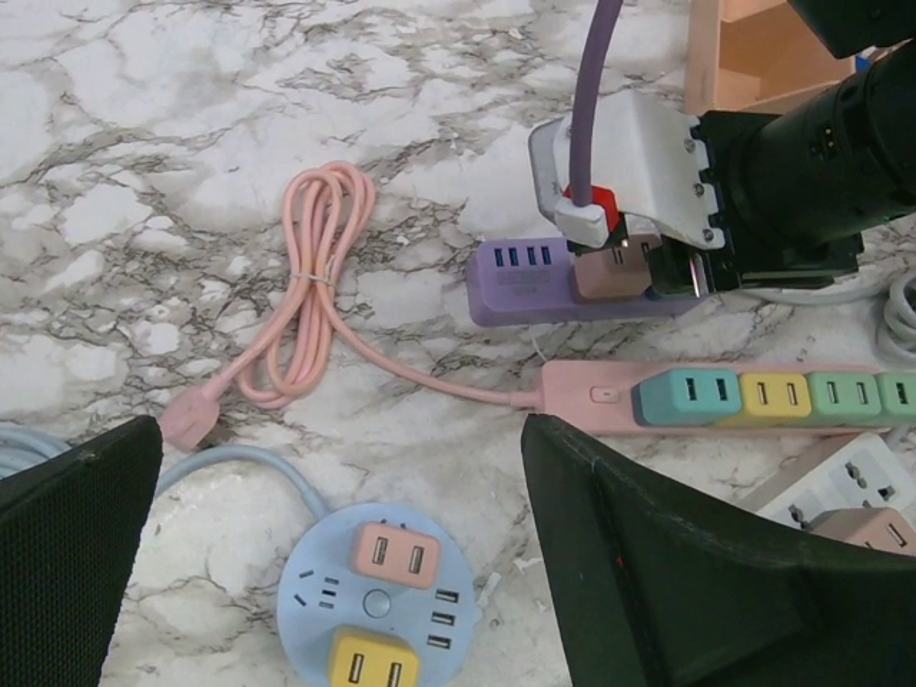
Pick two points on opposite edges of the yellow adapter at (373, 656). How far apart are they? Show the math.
Actual size ≈ 4.0 cm
Endpoints: (329, 656), (417, 656)
Apparent size = 417 − 329 = 88 px
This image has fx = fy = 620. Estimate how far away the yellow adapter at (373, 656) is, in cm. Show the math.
Distance = focal length × actual size ÷ apparent size = 620 × 4.0 ÷ 88 = 28.2 cm
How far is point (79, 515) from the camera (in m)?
0.105
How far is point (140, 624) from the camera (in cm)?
34.7
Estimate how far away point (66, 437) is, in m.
0.372
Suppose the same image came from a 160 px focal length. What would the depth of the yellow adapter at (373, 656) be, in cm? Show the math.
Distance = focal length × actual size ÷ apparent size = 160 × 4.0 ÷ 88 = 7.3 cm
